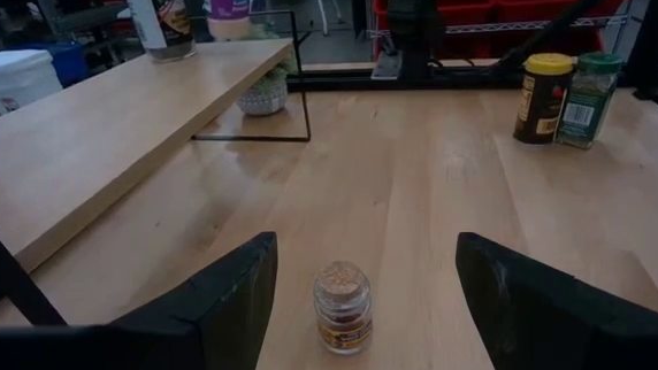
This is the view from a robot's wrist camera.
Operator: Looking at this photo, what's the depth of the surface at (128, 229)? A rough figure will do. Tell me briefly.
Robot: The camera is separated from the surface at (128, 229) by 0.41 metres.
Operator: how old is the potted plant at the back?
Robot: can't tell from the photo
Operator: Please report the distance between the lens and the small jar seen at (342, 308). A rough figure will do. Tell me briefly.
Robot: The distance from the camera to the small jar seen at (342, 308) is 0.24 metres.
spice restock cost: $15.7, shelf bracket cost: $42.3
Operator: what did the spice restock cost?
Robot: $15.7
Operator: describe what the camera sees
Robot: A small corked glass jar sits on a wooden table between two black gripper fingers, with a wooden shelf on the left, a potted plant, and two more spice containers toward the back right.
